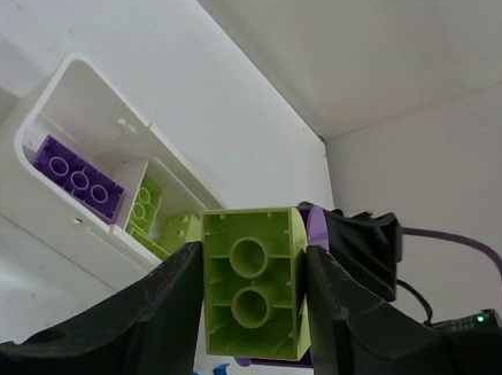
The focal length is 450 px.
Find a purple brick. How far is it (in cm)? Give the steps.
Position in the image: (55, 161)
Opposite edges: (39, 148), (117, 207)
Apparent span = √((117 − 39)² + (207 − 148)²) = 98 px
Real span ≈ 6.2 cm
Depth = focal length × real span / apparent span = 450 × 6.2 / 98 = 28.5 cm
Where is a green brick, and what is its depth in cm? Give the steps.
Position in the image: (252, 247)
Opposite edges: (254, 210), (258, 357)
Apparent span = √((258 − 254)² + (357 − 210)²) = 147 px
Real span ≈ 4.4 cm
Depth = focal length × real span / apparent span = 450 × 4.4 / 147 = 13.5 cm
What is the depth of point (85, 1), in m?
0.389
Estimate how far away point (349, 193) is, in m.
0.939
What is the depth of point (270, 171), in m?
0.657
